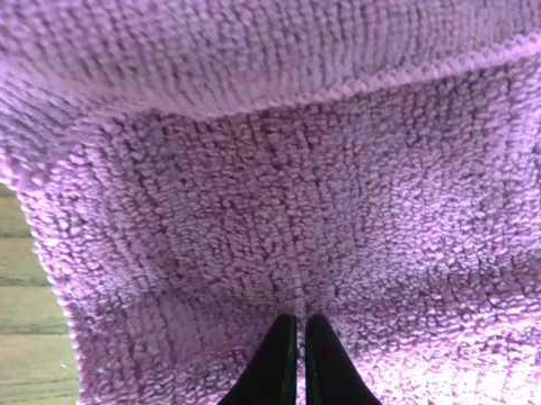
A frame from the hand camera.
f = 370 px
1. Find the depth of point x=28, y=253.
Looks like 9.3cm.
2. Quick sanity check: point x=506, y=257 more than 5cm out from the camera?
Yes.
3. Hey, which is nearer the camera, point x=267, y=262 or point x=411, y=30?
The nearer one is point x=411, y=30.
4. Depth reading at point x=335, y=89?
Roughly 7.2cm.
5. How far does the camera sit from point x=455, y=203?
That's 8.2cm.
6. From the camera, how far is point x=378, y=228?
Its depth is about 8.4cm.
